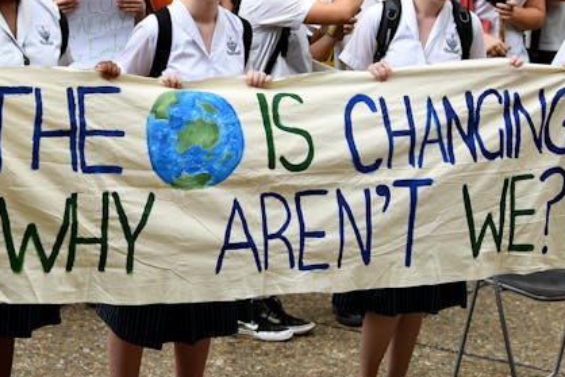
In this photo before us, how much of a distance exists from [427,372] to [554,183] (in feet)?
5.69

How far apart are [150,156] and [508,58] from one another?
1.56m

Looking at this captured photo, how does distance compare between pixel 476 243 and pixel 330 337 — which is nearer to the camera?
pixel 476 243

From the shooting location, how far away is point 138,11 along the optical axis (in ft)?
41.6

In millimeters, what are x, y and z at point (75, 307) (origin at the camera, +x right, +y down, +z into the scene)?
(-992, 569, 13797)

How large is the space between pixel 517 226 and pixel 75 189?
186 centimetres

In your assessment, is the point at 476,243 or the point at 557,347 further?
the point at 557,347

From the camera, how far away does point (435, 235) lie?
10658 mm

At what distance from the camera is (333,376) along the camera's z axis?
12208 mm

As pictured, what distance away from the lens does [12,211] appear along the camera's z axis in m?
9.79

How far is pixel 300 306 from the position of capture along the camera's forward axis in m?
14.1

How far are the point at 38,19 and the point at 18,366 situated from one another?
2.53 metres

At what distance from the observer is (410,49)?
1104 cm

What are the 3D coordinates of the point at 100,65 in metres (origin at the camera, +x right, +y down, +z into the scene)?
(-0.62, -0.42, 9.91)

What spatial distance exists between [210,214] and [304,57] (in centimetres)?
164

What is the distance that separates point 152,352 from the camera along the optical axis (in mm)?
12670

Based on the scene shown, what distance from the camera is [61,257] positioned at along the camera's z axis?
32.5ft

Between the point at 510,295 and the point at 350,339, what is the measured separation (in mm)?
1800

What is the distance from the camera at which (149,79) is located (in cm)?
1006

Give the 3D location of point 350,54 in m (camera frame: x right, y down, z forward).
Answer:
(0.27, -0.52, 11.23)

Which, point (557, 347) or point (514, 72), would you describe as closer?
point (514, 72)
